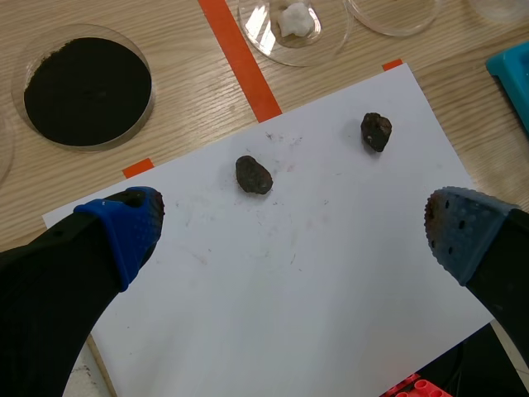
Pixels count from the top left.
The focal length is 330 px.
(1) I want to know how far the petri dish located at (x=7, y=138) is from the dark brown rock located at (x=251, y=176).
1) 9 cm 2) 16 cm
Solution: 2
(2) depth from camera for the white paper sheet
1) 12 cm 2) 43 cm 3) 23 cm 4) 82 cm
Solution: 3
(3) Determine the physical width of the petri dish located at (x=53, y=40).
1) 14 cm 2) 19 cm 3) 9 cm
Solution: 3
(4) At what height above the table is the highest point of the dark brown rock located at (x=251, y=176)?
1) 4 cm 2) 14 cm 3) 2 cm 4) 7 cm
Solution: 3
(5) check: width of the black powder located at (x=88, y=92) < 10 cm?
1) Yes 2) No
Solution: 1
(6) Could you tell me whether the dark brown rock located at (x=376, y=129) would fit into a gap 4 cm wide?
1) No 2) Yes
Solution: 2
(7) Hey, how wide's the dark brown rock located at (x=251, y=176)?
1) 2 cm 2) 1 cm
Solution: 1
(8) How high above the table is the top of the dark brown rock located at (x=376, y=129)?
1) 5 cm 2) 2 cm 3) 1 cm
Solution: 2
